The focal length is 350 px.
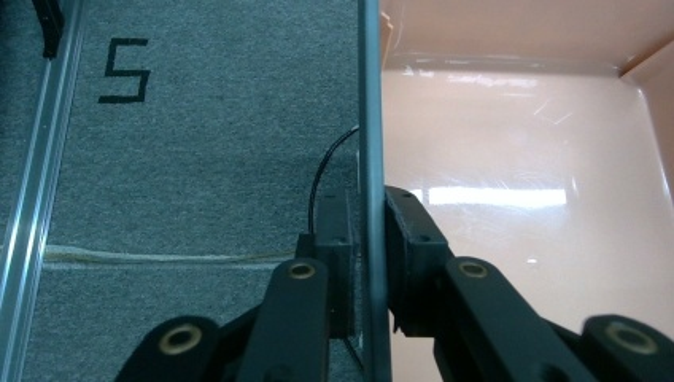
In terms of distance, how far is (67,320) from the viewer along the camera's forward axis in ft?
2.485

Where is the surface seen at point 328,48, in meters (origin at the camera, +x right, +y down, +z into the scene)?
(-0.026, -0.410, 0.989)

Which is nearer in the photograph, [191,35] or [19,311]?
[19,311]

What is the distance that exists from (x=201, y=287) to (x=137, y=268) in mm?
158

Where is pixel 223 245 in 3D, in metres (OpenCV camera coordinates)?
(-0.271, 0.130, 0.822)

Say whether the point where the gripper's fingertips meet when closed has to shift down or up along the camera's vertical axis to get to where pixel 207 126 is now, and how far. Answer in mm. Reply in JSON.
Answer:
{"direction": "up", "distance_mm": 179}

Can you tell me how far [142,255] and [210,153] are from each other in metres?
0.293

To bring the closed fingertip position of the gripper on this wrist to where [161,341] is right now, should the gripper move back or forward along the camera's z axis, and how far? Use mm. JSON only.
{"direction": "back", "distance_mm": 58}

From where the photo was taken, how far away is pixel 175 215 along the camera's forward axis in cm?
84.2

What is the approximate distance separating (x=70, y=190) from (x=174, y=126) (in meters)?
0.291

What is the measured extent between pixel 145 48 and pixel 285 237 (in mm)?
673

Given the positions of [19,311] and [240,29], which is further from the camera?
[240,29]

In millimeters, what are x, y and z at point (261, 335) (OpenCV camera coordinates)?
(-12, 22, 53)

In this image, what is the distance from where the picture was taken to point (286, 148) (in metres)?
0.898

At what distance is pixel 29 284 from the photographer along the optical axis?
0.771 meters

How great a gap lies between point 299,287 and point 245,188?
830mm

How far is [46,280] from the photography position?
30.75 inches

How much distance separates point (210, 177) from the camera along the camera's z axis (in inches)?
34.36

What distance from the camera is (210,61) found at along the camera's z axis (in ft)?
3.160

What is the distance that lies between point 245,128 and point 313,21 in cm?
39.0

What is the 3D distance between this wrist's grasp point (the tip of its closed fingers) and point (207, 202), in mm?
811

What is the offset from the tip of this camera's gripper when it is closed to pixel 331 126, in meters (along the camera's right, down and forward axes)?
(-0.025, -0.179, 0.804)

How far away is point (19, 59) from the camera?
0.887m

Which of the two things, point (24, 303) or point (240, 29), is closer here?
point (24, 303)

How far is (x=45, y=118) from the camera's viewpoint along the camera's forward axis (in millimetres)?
860
